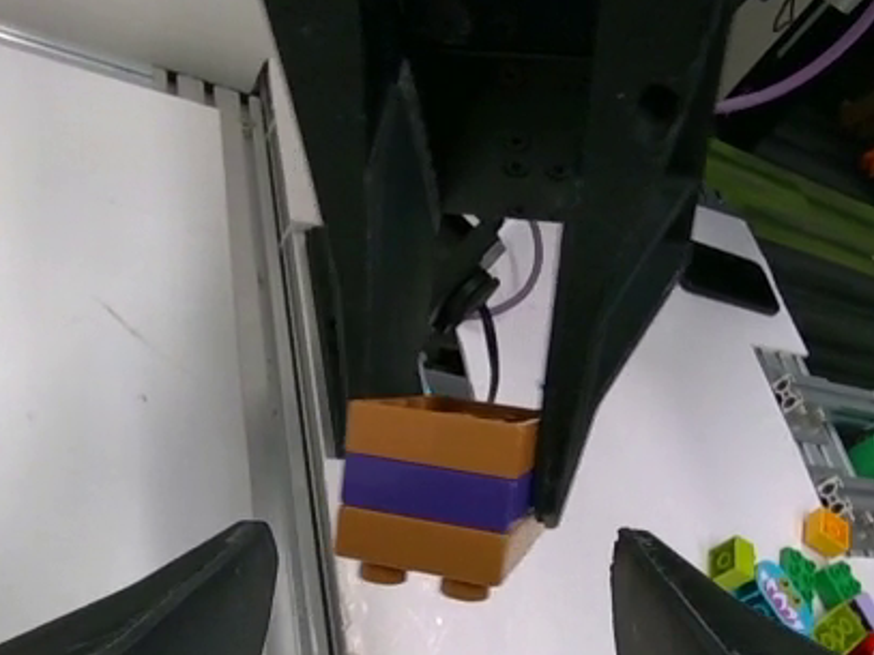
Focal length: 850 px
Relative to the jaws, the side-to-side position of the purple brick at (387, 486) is 8 mm to the left.
